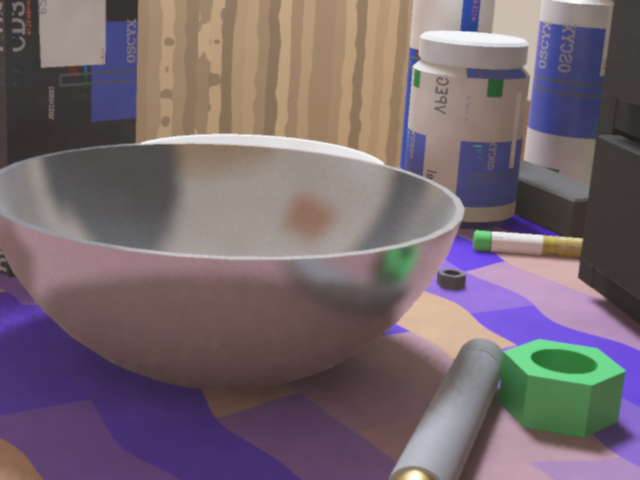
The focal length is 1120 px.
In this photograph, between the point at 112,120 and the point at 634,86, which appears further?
the point at 112,120

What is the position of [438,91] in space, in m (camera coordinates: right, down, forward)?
(0.068, -0.086, 0.644)

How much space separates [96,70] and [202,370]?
0.204 meters

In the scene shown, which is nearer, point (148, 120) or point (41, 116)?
point (41, 116)

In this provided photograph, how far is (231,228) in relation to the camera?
0.519m

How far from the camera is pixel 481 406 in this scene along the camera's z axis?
38.5cm

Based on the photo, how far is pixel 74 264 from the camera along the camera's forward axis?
0.364 meters

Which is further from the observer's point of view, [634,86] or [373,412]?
[634,86]

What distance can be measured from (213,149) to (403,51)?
66.8 cm

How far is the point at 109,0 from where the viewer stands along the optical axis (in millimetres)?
530

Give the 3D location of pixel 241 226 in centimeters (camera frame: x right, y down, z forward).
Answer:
(-3.7, -0.6, 52.0)

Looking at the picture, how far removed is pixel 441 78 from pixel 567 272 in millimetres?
135

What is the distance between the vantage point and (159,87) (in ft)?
3.393

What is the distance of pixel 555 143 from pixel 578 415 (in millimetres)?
395

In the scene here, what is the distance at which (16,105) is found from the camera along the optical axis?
508 mm

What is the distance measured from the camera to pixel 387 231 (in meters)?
0.489

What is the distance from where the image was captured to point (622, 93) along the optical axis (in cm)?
51.2

